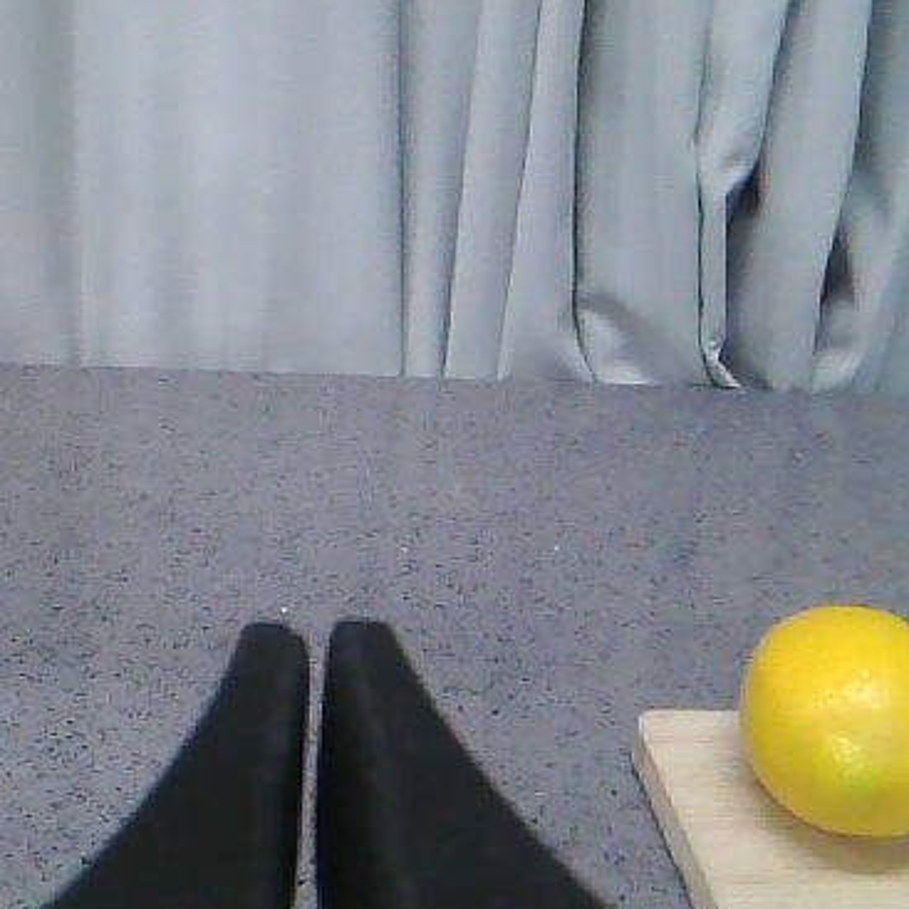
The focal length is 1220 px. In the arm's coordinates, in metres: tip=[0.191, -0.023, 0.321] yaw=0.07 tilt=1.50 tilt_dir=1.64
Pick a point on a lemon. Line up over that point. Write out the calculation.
Lemon: at (855, 719)
Spot straight below the gripper: below the picture
Offset right in the picture: about 0.162 m
Offset up in the picture: about 0.185 m
Picture right, in the arm's axes = (cos(yaw), sin(yaw)) = (cos(0.07), sin(0.07)) = (0.998, 0.070)
Picture up, in the arm's axes = (-sin(yaw), cos(yaw)) = (-0.070, 0.998)
Move = offset right * picture right + offset up * picture up = 0.162 * (0.998, 0.070) + 0.185 * (-0.070, 0.998) = (0.149, 0.196) m
Goal = tip + move = (0.191, -0.023) + (0.149, 0.196) = (0.340, 0.173) m
Length of the move = sqrt(0.149^2 + 0.196^2) = 0.246 m
Lined up before the move (within 0.02 m)? 0.246 >= 0.02, so no
